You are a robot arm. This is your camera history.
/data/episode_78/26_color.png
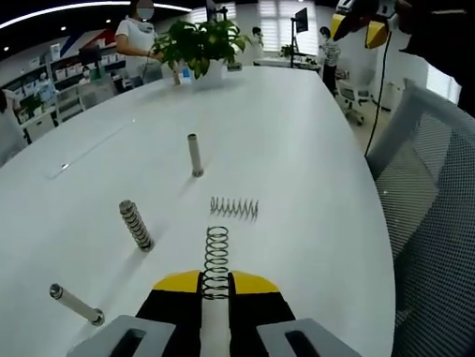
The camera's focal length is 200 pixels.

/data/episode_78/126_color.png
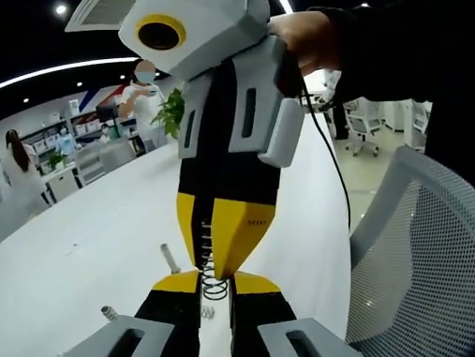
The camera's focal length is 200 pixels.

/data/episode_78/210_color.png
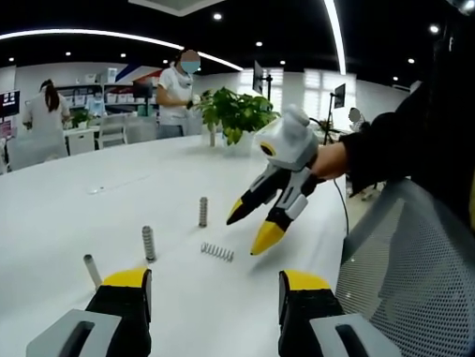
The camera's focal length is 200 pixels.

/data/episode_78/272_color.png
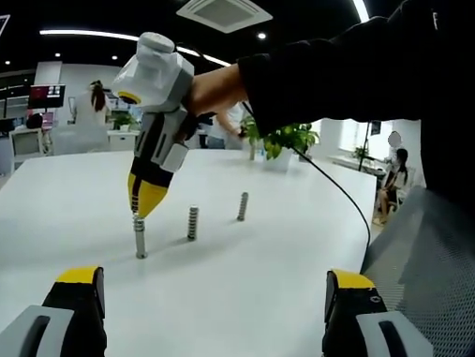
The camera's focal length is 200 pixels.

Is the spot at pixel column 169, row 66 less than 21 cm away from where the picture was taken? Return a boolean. true
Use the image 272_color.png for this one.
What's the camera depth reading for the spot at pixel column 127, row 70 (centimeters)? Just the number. 15.0
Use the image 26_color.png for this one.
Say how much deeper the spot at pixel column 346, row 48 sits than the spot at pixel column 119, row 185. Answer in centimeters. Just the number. 302.0
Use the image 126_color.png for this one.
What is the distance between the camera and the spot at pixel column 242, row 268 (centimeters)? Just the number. 27.5
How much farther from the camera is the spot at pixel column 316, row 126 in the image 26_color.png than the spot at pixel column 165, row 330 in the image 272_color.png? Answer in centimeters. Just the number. 27.7
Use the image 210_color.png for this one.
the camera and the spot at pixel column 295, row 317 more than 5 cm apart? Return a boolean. true
